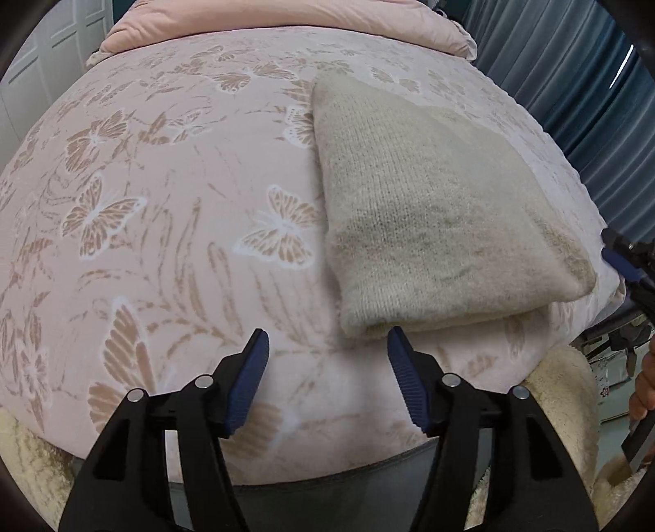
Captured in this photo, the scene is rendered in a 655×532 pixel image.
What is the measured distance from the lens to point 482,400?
0.211 feet

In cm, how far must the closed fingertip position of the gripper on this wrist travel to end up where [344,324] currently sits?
1.3

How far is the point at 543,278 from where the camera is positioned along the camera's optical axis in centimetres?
14.4

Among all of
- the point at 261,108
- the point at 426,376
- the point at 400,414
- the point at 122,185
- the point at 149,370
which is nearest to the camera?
the point at 426,376

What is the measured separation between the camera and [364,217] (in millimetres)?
136

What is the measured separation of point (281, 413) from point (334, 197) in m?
0.139

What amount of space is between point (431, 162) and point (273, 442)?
0.205m

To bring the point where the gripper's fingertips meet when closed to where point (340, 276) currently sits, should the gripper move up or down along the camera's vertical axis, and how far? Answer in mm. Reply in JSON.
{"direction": "up", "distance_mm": 29}

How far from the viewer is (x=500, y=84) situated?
42.29 inches

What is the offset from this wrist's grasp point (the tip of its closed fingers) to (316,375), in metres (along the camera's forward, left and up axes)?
(0.014, 0.006, -0.033)

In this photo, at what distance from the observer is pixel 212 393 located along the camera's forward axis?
0.069 m

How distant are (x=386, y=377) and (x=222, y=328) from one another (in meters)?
0.111

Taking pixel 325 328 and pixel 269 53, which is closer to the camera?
pixel 325 328

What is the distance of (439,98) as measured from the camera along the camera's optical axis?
1.356 feet

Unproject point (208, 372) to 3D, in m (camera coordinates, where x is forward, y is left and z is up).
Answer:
(0.131, 0.072, -0.065)

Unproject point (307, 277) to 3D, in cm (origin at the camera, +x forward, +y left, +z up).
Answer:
(17.2, 1.3, -0.8)

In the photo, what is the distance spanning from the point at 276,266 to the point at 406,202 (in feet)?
0.312

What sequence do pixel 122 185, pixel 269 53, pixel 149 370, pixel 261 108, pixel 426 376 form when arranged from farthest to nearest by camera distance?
pixel 269 53
pixel 261 108
pixel 122 185
pixel 149 370
pixel 426 376

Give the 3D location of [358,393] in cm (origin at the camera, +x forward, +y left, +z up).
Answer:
(14.6, -2.0, -8.2)

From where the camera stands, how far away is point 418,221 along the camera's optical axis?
0.135m

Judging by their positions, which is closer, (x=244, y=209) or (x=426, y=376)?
(x=426, y=376)

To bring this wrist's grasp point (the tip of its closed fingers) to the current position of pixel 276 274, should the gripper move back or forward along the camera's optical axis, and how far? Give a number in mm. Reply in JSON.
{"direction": "forward", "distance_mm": 38}

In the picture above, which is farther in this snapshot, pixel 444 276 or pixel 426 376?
pixel 444 276

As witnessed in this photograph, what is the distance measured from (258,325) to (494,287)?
0.154 metres

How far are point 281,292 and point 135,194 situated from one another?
6.77 inches

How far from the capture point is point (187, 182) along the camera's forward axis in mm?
193

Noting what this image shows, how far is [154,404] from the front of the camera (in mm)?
63
